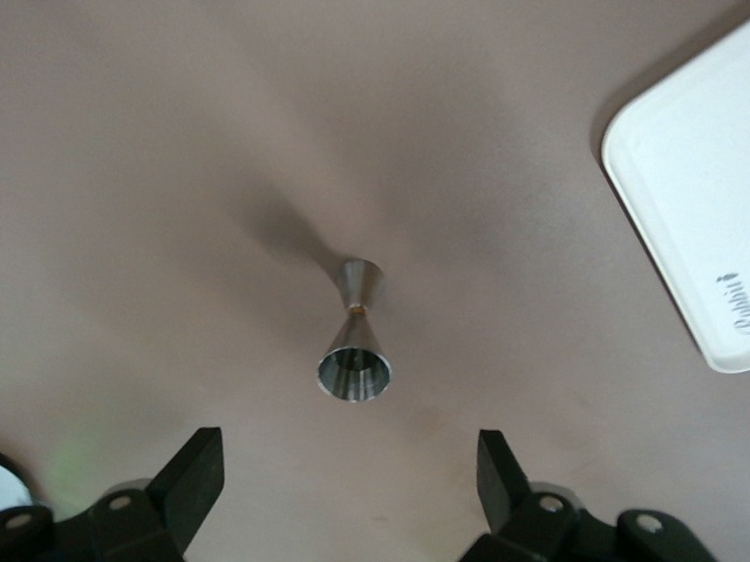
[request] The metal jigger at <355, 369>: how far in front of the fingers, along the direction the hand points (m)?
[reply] 0.146 m
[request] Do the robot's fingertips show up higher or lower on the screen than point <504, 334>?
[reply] lower
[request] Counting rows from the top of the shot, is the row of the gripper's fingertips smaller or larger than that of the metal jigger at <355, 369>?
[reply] larger
